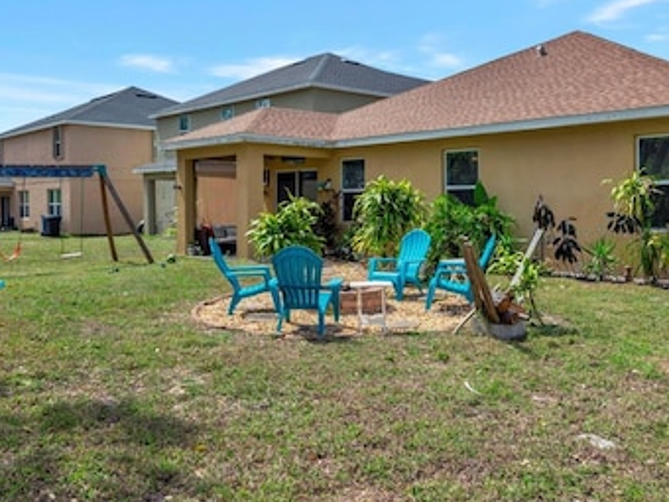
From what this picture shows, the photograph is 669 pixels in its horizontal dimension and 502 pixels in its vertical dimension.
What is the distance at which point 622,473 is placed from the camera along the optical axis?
145 inches

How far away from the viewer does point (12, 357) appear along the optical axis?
6667 mm

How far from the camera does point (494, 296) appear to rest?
7.29m

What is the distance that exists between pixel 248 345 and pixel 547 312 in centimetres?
390

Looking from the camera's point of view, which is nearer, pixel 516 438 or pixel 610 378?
pixel 516 438

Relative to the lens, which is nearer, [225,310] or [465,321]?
[465,321]

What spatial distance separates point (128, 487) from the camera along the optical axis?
12.0ft

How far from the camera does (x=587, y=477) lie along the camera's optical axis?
3650 millimetres

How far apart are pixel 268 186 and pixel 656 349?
13316 millimetres

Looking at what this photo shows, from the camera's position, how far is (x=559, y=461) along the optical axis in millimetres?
3864

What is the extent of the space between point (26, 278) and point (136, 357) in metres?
8.03

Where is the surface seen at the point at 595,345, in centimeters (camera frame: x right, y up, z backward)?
(263, -95, -659)

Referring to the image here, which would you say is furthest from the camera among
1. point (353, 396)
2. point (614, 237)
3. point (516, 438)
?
point (614, 237)

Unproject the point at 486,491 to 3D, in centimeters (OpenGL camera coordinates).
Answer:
(81, -127, -351)

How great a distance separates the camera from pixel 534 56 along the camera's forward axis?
15.2 metres

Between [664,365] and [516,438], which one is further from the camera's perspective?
[664,365]

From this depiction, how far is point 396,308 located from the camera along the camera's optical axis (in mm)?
9183

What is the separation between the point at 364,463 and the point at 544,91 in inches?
434

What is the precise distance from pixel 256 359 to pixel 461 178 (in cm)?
868

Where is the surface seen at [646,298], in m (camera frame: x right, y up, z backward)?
(4.49, -0.68, -9.36)

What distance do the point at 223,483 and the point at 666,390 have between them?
139 inches

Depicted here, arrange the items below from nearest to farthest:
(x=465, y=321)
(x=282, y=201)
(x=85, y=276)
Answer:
(x=465, y=321) < (x=85, y=276) < (x=282, y=201)

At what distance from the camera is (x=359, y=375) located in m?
5.77
